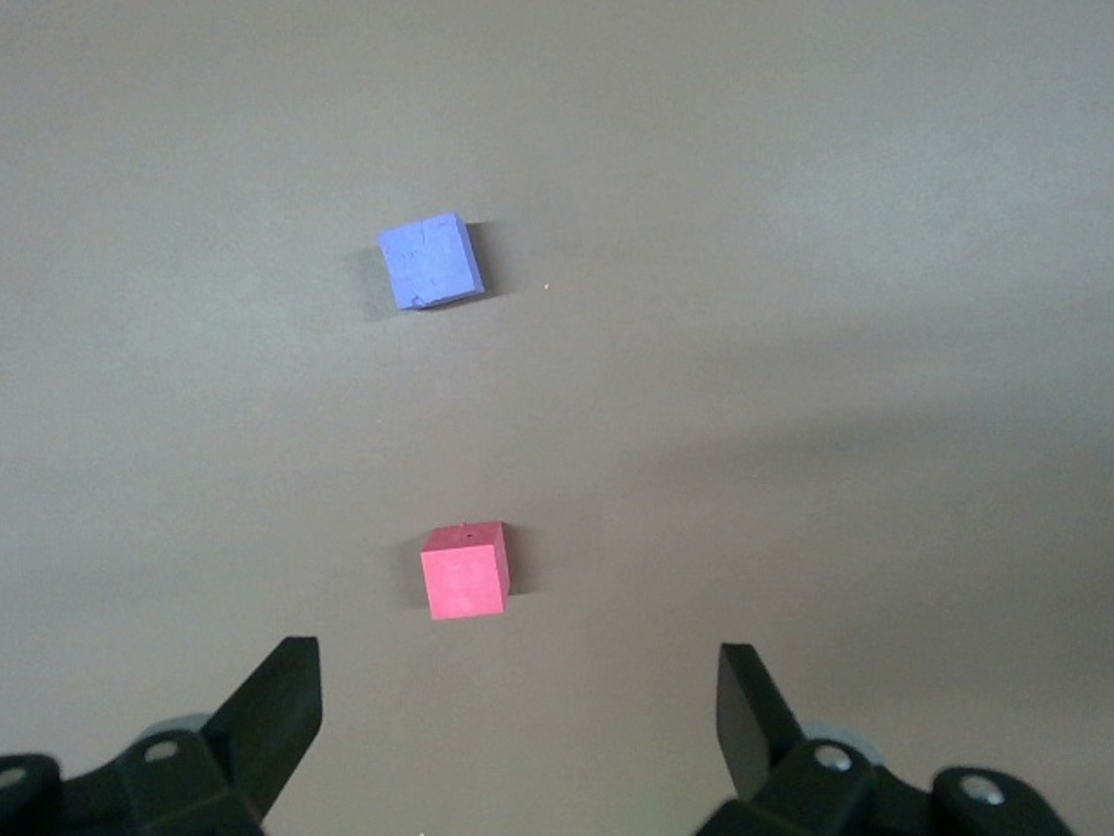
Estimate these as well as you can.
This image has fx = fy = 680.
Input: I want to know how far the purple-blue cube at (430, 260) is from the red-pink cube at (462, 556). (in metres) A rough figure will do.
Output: Approximately 0.23 m
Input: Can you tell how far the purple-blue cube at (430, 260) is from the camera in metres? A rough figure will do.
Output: Approximately 0.50 m
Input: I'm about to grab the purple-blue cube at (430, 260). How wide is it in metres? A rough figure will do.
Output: Approximately 0.07 m
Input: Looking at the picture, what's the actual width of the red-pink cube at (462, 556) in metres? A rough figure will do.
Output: Approximately 0.06 m
